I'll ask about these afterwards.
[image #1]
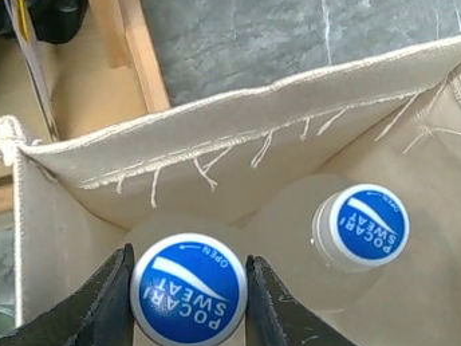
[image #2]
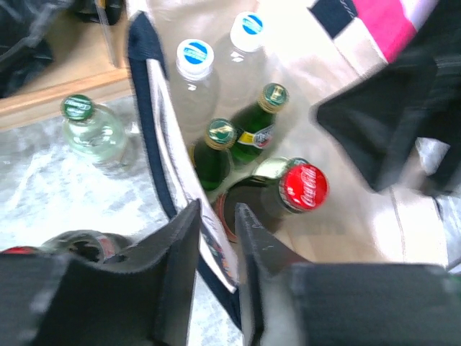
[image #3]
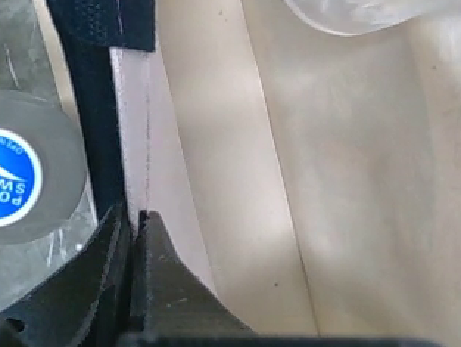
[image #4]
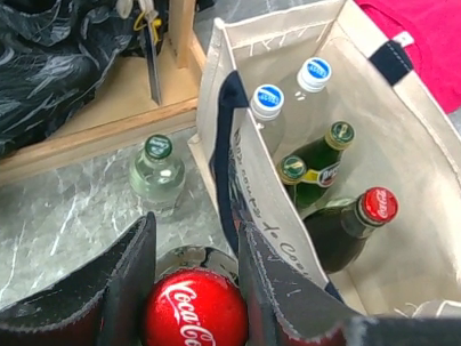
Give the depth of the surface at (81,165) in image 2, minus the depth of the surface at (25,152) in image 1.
279 mm
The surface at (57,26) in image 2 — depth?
around 443 mm
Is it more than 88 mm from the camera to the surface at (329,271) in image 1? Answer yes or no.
yes
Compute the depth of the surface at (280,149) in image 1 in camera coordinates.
around 181 mm
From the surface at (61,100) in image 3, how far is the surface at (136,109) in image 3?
around 246 mm
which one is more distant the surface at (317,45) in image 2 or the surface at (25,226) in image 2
the surface at (25,226) in image 2
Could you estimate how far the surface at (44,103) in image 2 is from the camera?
around 379 mm
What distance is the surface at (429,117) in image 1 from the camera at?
around 188 mm
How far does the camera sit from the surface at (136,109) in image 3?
around 130 mm
